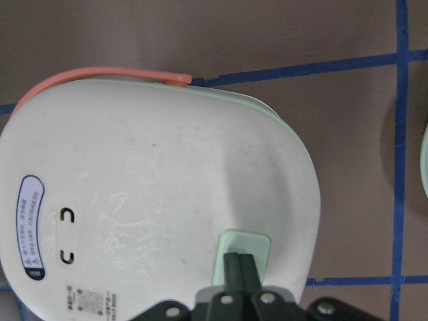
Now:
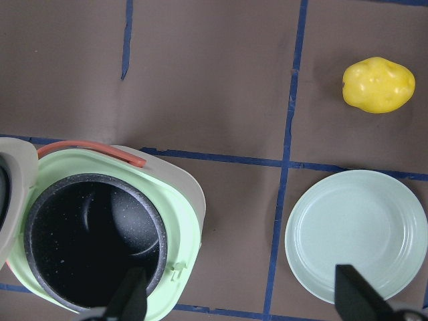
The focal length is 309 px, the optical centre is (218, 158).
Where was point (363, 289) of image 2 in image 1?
on the gripper
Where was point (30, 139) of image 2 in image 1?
hidden
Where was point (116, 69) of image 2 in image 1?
out of view
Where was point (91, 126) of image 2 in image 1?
[110, 66]
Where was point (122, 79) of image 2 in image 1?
out of view
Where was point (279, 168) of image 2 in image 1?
[394, 66]
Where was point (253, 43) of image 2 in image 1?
out of view
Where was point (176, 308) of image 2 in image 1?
hidden
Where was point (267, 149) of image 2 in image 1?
[370, 40]
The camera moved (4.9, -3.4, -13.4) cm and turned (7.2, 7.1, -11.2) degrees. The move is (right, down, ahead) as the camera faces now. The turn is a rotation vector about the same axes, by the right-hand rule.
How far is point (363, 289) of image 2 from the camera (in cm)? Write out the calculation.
In image 1: it moves with the camera, so can't triangulate
Depth by eye ≈ 12.2 cm
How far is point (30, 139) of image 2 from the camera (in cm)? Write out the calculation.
In image 1: hidden, so can't triangulate
Depth by eye ≈ 46.2 cm
